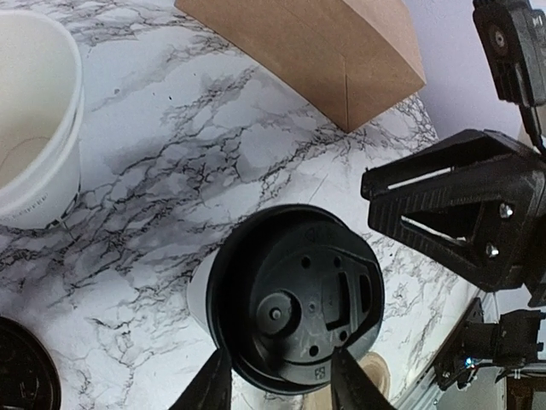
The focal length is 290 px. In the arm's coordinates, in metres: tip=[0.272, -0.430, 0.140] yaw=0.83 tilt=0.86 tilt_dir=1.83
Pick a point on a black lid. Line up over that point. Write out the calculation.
Black lid: at (294, 290)
Spot straight below the gripper: (270, 356)
Error right in the picture ≈ 0.010 m
Error up in the picture ≈ 0.025 m
Picture right, in the arm's axes = (cos(yaw), sin(yaw)) = (cos(0.83), sin(0.83)) = (0.675, 0.738)
Picture up, in the arm's axes = (-sin(yaw), cos(yaw)) = (-0.738, 0.675)
Move = error right * picture right + error up * picture up = 0.010 * (0.675, 0.738) + 0.025 * (-0.738, 0.675) = (-0.012, 0.024) m
New position = tip + move = (0.272, -0.430) + (-0.012, 0.024) = (0.260, -0.406) m
Length of the move = sqrt((-0.012)^2 + 0.024^2) = 0.027 m
Lined up before moving (within 0.02 m)? 0.027 >= 0.02, so no
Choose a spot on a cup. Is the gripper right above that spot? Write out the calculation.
Cup: at (43, 170)
Spot straight below the gripper: (270, 356)
Error right in the picture ≈ -0.087 m
Error up in the picture ≈ 0.061 m
Picture right, in the arm's axes = (cos(yaw), sin(yaw)) = (cos(0.83), sin(0.83)) = (0.675, 0.738)
Picture up, in the arm's axes = (-sin(yaw), cos(yaw)) = (-0.738, 0.675)
Move = error right * picture right + error up * picture up = -0.087 * (0.675, 0.738) + 0.061 * (-0.738, 0.675) = (-0.104, -0.023) m
New position = tip + move = (0.272, -0.430) + (-0.104, -0.023) = (0.168, -0.453) m
Length of the move = sqrt((-0.104)^2 + (-0.023)^2) = 0.107 m
Lined up (within 0.02 m)? 0.107 >= 0.02, so no
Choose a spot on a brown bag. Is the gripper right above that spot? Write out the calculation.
Brown bag: at (345, 53)
Spot straight below the gripper: (270, 356)
Error right in the picture ≈ 0.109 m
Error up in the picture ≈ 0.238 m
Picture right, in the arm's axes = (cos(yaw), sin(yaw)) = (cos(0.83), sin(0.83)) = (0.675, 0.738)
Picture up, in the arm's axes = (-sin(yaw), cos(yaw)) = (-0.738, 0.675)
Move = error right * picture right + error up * picture up = 0.109 * (0.675, 0.738) + 0.238 * (-0.738, 0.675) = (-0.102, 0.241) m
New position = tip + move = (0.272, -0.430) + (-0.102, 0.241) = (0.170, -0.189) m
Length of the move = sqrt((-0.102)^2 + 0.241^2) = 0.262 m
Lined up (within 0.02 m)? 0.262 >= 0.02, so no
